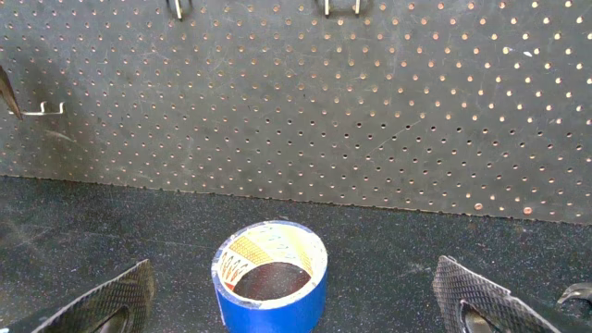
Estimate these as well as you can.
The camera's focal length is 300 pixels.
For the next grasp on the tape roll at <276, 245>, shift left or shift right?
Left

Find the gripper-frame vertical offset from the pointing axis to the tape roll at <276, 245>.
Down: 0.118 m

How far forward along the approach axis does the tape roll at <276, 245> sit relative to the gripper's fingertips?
0.137 m

